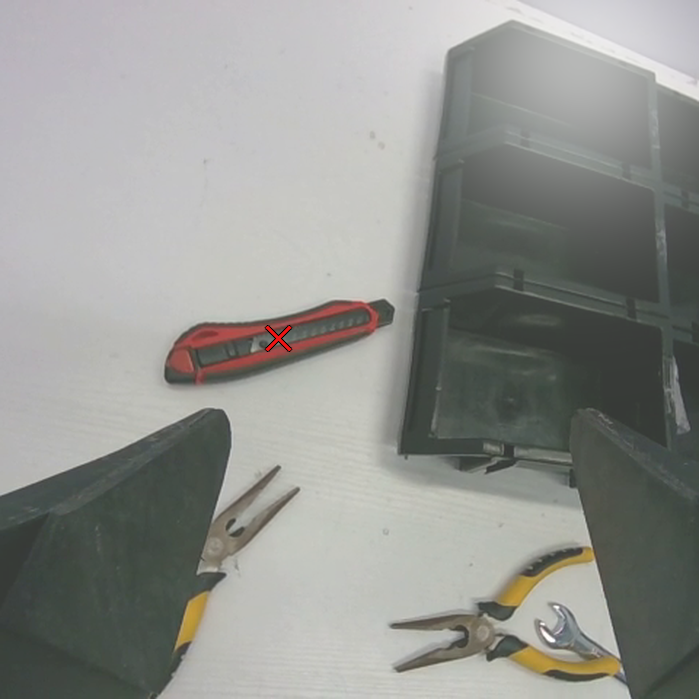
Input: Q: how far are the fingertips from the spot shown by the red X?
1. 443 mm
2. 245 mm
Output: 2
